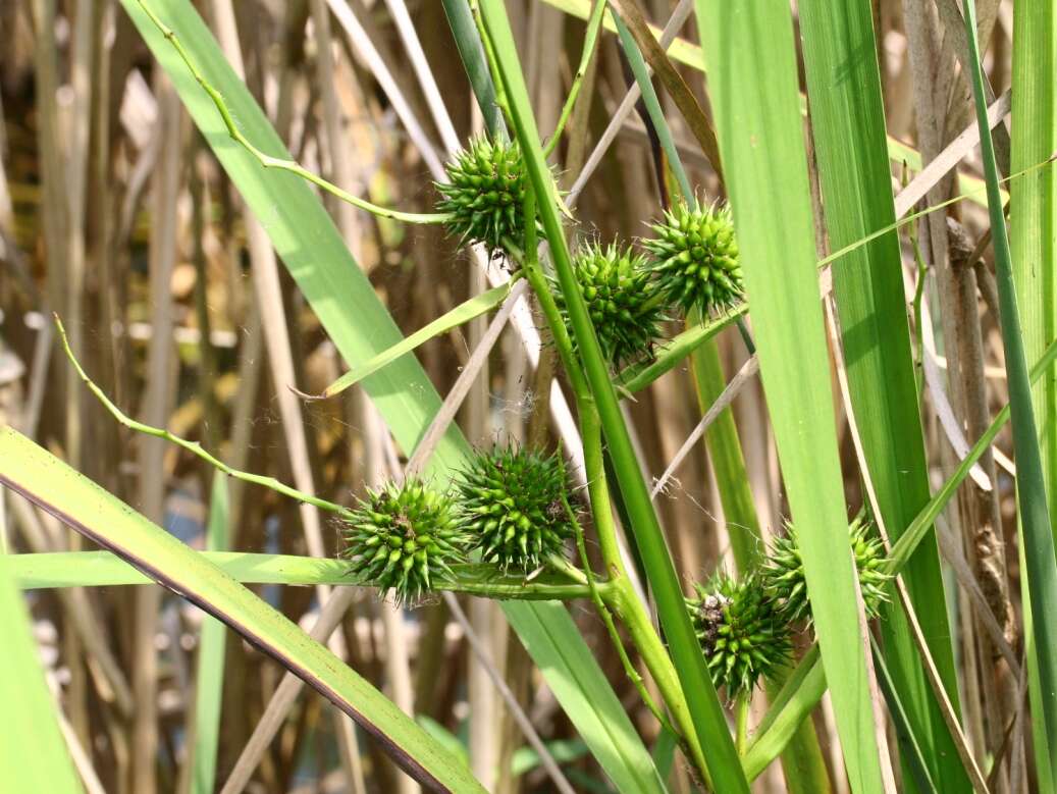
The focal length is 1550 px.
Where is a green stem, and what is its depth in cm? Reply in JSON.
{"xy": [604, 508], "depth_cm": 26.4}
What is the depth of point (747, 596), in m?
0.280
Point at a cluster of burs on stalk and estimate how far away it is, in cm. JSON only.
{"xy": [539, 488], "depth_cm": 26.7}
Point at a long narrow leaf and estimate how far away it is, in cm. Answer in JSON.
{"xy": [423, 336], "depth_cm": 25.6}
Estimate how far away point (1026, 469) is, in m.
0.265
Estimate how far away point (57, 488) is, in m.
0.259
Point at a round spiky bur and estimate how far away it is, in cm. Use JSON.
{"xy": [404, 539], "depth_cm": 26.4}
